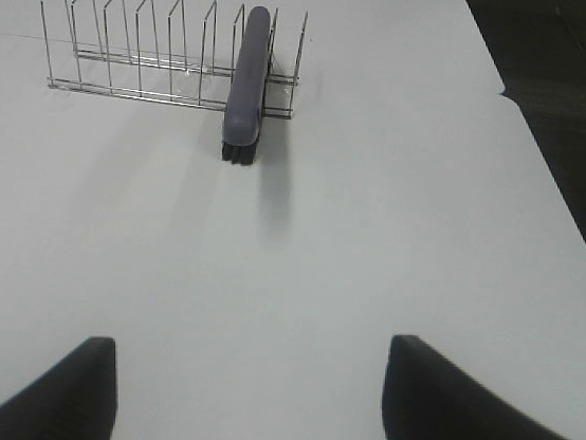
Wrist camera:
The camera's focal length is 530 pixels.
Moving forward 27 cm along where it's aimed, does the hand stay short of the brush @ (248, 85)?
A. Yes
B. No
A. Yes
